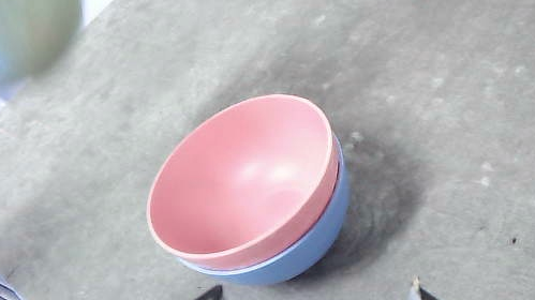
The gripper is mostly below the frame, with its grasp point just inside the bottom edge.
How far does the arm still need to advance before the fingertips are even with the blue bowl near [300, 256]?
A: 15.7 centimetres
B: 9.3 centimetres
A
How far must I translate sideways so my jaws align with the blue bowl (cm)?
left: 1.0 centimetres
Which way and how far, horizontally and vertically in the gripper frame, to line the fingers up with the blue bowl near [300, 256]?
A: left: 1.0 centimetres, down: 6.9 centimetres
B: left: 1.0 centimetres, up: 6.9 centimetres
A
